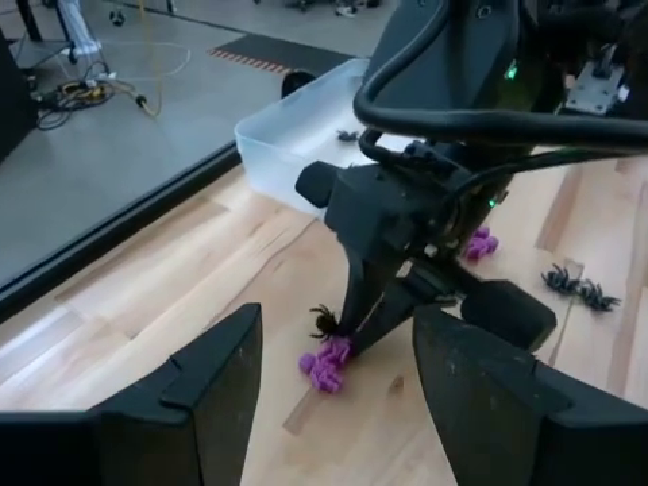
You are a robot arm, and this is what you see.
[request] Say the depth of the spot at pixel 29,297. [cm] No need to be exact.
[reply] 34cm.
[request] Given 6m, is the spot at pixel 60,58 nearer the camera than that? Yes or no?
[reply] Yes.
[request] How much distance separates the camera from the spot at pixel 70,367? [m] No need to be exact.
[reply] Looks like 0.30m.
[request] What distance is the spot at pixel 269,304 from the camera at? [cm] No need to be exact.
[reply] 35cm.
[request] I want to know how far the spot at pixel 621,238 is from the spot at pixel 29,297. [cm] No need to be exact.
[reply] Close to 52cm.
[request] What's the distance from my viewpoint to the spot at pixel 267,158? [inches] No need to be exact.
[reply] Looks like 16in.
